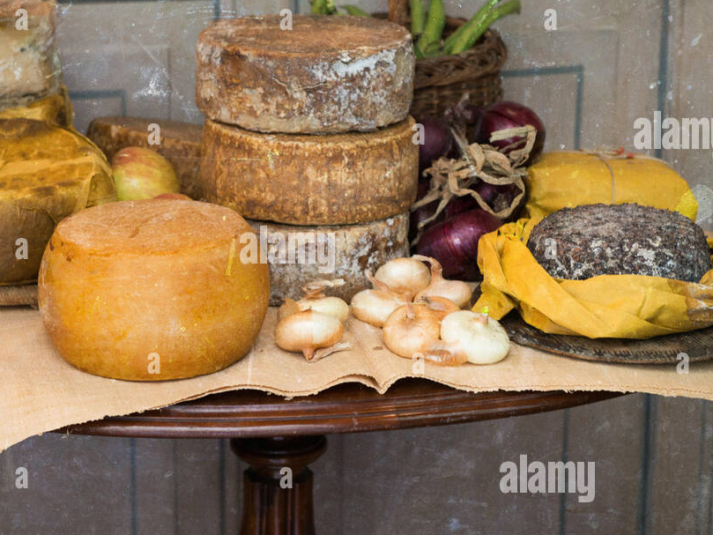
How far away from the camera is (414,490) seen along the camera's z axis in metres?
2.16

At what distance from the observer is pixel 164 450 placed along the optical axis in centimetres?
205

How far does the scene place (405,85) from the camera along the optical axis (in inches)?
55.6

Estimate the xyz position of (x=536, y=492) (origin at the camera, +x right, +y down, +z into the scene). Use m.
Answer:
(0.33, 0.41, 2.24)

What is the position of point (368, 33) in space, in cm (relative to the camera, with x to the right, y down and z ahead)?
(1, -28, 143)

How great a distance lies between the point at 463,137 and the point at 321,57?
322 millimetres

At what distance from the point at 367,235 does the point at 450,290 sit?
0.12 metres

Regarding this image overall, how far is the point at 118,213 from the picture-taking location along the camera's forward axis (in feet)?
4.32

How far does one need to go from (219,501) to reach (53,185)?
33.2 inches

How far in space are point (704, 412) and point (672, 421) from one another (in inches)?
2.5

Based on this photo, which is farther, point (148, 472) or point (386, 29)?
point (148, 472)

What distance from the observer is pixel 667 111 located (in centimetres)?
209

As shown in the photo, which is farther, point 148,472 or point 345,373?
point 148,472

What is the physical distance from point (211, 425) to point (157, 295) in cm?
14

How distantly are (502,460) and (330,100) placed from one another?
105cm

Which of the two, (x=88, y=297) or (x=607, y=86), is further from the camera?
(x=607, y=86)

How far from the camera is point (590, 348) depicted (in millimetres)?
1296

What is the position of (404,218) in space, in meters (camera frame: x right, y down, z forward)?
(0.06, -0.06, 1.47)

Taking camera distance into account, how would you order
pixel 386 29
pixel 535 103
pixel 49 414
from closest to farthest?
pixel 49 414 → pixel 386 29 → pixel 535 103

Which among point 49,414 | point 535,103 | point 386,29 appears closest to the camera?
point 49,414

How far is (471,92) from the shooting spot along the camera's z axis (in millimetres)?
1674

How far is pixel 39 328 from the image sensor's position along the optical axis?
1370mm

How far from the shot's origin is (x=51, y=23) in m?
1.55
